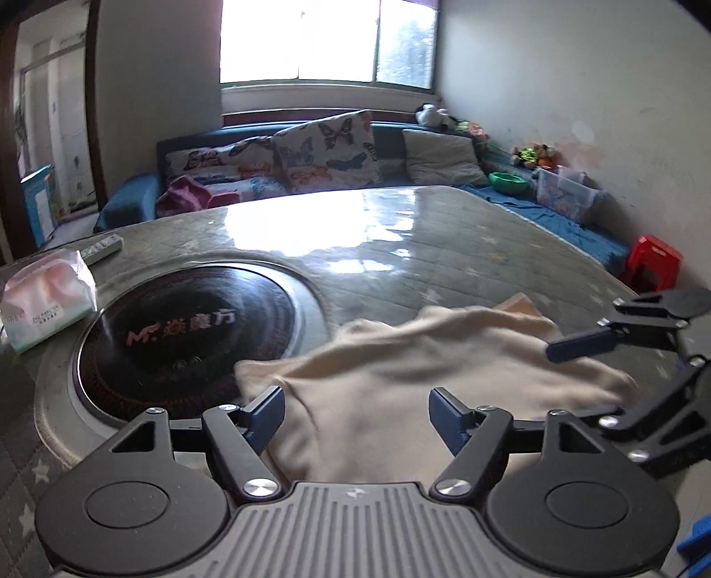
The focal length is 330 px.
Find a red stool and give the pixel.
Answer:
[653, 262]

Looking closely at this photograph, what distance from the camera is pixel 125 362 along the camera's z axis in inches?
9.39

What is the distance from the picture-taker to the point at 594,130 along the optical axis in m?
1.48

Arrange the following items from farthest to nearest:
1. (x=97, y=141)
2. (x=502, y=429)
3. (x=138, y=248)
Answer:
(x=97, y=141)
(x=138, y=248)
(x=502, y=429)

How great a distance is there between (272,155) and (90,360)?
1.68m

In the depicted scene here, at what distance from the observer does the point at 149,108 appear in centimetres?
131.1

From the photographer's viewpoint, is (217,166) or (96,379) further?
(217,166)

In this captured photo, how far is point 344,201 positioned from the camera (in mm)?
576

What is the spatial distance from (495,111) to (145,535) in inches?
116.68

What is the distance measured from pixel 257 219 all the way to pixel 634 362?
554mm

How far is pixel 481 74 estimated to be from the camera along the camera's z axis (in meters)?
2.12

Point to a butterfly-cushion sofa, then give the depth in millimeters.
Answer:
(311, 151), 1695 millimeters

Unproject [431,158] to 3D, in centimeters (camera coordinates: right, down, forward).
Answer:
(51.1, -104.3, 202.0)

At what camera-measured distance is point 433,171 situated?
1995 millimetres

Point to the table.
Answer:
(445,249)

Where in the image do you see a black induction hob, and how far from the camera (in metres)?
(187,329), 0.279 metres

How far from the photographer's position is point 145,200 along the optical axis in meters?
1.07

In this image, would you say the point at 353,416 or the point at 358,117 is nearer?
the point at 353,416

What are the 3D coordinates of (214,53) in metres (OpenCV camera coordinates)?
(-0.806, -1.478, 1.312)

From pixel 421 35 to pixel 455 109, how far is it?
87.6 centimetres

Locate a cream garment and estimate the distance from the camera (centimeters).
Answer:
[400, 369], 22.6 centimeters

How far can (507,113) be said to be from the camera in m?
2.06
